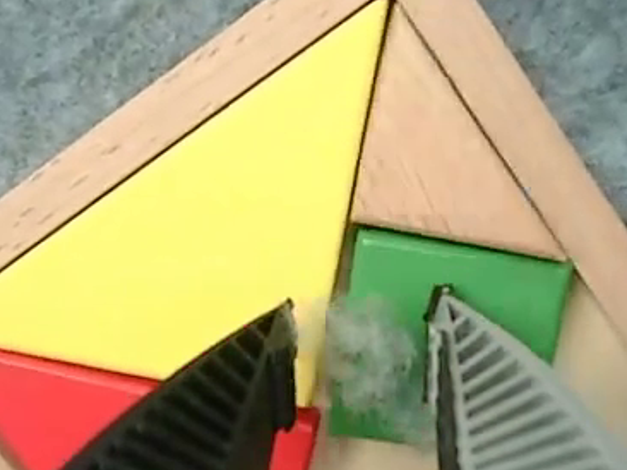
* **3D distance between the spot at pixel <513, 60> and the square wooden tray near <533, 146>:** 1.4 cm.
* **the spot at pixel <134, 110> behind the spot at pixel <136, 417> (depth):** 2.5 cm.
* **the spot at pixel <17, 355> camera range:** 13.7 cm.
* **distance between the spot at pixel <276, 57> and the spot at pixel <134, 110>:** 2.5 cm.
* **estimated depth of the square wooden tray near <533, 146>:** 12.0 cm.
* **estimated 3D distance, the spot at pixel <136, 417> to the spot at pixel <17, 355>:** 4.6 cm.
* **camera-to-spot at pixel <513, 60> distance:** 11.8 cm.
